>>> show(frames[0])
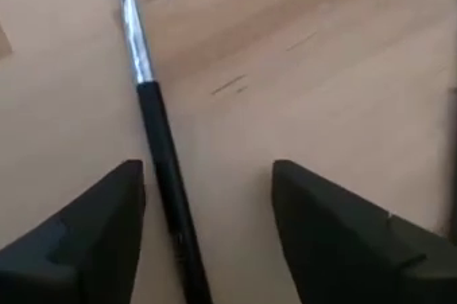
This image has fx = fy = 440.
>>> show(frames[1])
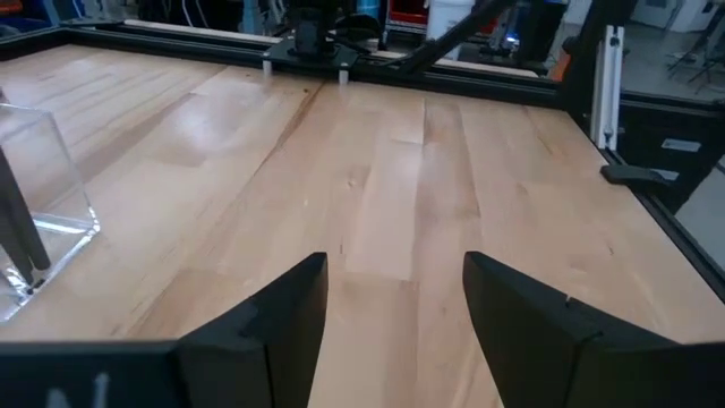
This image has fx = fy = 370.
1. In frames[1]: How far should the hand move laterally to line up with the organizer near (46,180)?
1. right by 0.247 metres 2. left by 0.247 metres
2
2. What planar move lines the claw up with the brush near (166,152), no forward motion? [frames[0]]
left by 0.011 metres, then up by 0.009 metres
